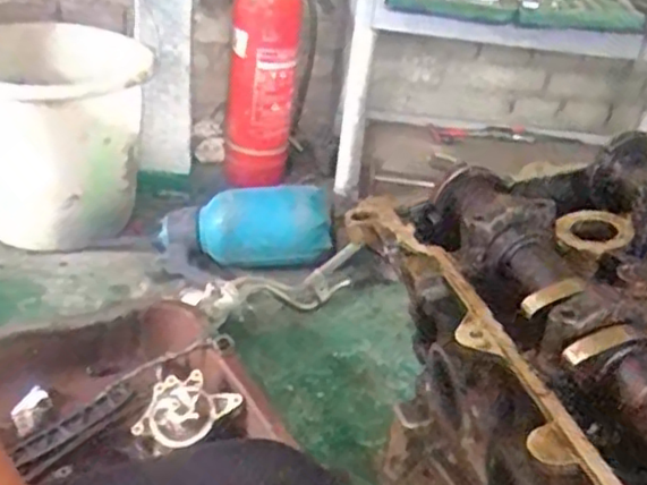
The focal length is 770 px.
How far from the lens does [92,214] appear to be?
1.309 metres

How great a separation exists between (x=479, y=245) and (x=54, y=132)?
959mm

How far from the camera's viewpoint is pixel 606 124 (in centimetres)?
163.1

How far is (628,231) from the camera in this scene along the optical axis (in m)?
0.397

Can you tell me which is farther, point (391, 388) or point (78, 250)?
point (78, 250)

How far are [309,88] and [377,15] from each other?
431 mm

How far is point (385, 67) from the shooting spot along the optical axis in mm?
1780

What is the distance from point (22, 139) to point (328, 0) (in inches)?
25.39

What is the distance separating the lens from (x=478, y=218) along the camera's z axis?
1.239 ft

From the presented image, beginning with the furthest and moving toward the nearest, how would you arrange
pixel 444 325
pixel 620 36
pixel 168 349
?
1. pixel 620 36
2. pixel 168 349
3. pixel 444 325

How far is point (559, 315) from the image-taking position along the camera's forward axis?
1.007 feet

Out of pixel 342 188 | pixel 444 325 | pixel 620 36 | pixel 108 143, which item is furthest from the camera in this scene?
pixel 342 188

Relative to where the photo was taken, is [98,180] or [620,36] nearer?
[620,36]

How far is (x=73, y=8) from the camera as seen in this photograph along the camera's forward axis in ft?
5.190

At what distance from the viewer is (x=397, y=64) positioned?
1.762 m

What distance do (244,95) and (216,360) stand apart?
0.815m

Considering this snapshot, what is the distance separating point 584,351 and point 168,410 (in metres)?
0.673

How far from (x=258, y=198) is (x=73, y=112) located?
0.335 meters

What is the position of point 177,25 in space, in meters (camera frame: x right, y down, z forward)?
(-0.261, -0.387, 1.394)

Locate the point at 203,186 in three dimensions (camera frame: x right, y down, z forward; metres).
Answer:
(-0.250, -0.117, 1.619)

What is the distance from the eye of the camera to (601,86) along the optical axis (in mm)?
1733

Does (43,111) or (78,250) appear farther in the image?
(78,250)

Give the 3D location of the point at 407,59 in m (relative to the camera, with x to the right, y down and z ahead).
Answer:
(0.190, -0.414, 1.751)
